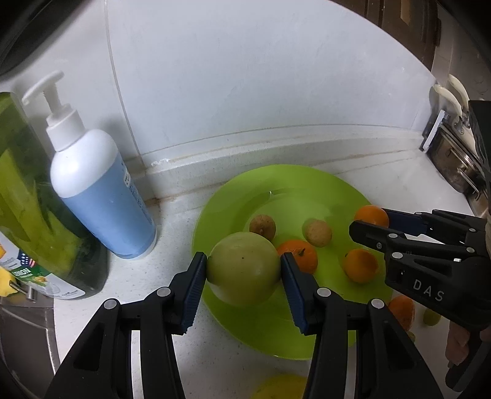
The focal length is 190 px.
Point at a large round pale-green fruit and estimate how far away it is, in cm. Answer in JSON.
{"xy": [244, 270], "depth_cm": 9.3}
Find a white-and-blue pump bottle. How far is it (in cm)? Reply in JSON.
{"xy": [98, 193], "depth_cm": 9.7}
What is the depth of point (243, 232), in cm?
11.5
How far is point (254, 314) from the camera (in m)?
0.136
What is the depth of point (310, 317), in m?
0.063
